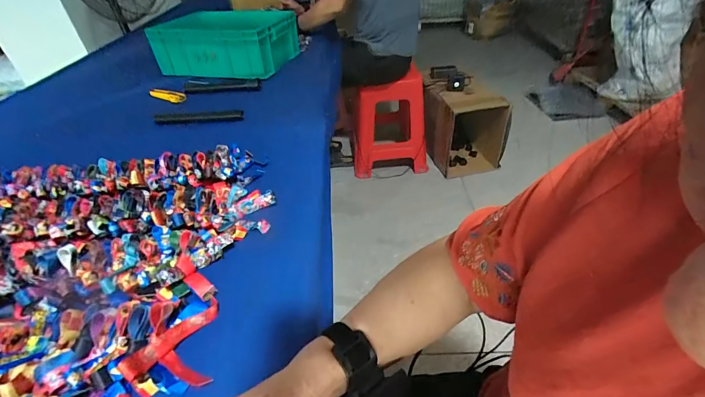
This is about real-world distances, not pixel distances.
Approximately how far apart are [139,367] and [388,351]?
0.844ft

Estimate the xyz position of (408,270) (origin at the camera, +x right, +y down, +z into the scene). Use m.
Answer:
(0.062, 0.079, 0.378)

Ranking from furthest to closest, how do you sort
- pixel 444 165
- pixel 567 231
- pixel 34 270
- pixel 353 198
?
pixel 444 165 > pixel 353 198 > pixel 34 270 > pixel 567 231

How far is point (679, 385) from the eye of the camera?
169 millimetres

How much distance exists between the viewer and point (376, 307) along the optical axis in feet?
1.136

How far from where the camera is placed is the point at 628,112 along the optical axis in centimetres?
205.0

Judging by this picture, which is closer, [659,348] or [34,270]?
[659,348]

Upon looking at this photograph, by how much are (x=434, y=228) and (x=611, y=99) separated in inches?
60.31

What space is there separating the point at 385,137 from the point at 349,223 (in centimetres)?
94.9

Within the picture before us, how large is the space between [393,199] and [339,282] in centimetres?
53.5

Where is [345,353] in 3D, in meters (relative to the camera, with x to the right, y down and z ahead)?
(-0.006, 0.143, 0.314)

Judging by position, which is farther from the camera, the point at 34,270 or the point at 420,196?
the point at 420,196

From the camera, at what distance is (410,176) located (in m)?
1.838

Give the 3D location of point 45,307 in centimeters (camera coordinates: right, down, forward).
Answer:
(-38.9, 13.8, 43.1)

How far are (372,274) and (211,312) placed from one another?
37.55 inches

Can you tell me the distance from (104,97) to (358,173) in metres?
1.113

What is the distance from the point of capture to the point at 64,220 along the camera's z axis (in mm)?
563

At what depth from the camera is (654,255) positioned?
0.644 feet

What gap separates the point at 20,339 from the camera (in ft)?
1.272

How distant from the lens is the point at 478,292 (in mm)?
347

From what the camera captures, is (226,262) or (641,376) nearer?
(641,376)

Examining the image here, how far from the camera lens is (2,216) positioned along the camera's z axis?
0.567 meters

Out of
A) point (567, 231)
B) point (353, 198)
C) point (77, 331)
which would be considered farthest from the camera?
point (353, 198)
